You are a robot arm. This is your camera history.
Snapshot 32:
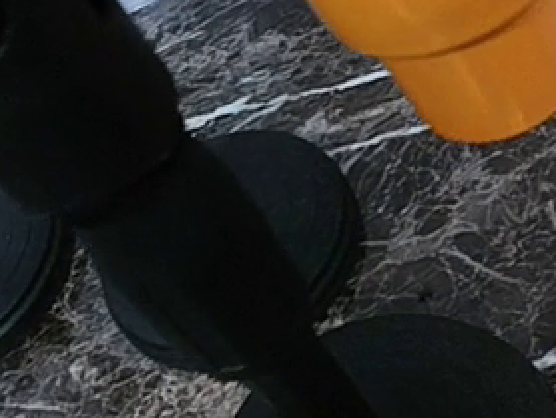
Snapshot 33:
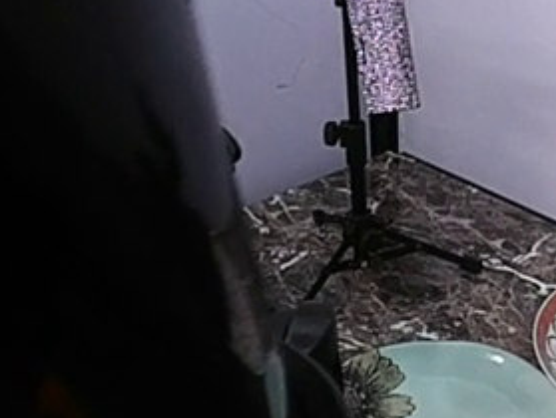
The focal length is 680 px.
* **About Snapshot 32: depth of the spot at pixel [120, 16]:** 0.07 m
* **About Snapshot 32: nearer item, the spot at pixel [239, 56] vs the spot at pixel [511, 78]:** the spot at pixel [511, 78]
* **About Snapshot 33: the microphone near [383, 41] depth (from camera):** 0.44 m
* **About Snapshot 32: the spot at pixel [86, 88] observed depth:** 0.07 m
